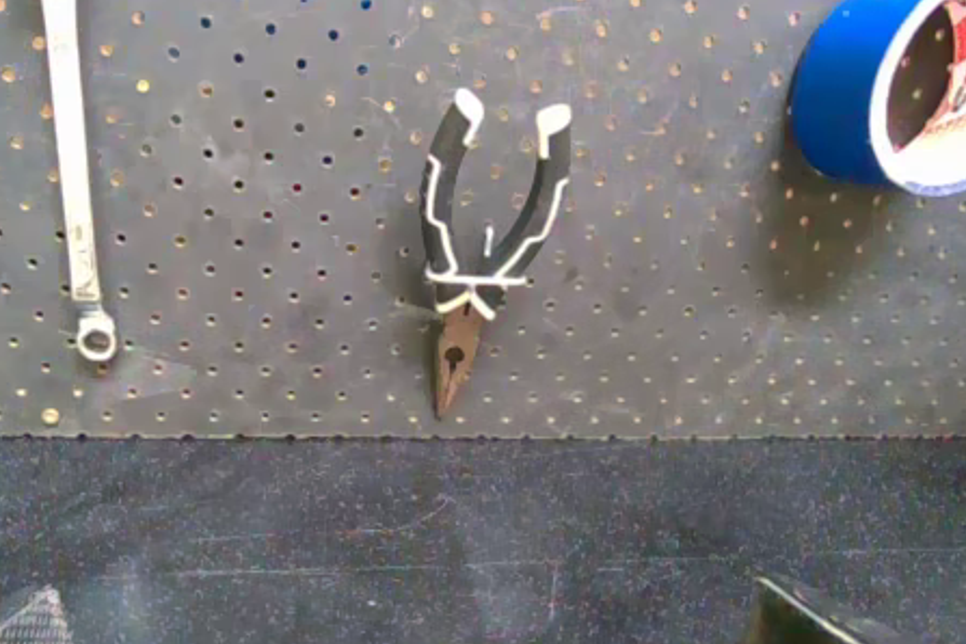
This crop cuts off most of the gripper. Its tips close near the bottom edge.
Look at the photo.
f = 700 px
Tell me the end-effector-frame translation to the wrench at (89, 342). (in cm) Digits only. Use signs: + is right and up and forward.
(-15.8, -6.5, 22.4)
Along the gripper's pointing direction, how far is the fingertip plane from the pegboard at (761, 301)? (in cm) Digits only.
29.4
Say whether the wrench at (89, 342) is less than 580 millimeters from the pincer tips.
Yes
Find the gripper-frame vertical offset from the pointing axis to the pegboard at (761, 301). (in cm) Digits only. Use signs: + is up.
-6.2
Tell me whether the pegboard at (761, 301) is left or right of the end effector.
right
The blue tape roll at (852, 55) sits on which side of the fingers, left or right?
right
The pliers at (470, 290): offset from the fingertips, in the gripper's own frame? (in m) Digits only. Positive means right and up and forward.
(0.021, -0.035, 0.227)
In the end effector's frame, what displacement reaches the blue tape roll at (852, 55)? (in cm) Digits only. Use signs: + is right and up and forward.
(18.0, 6.1, 26.6)
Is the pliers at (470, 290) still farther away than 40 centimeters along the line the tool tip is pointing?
No
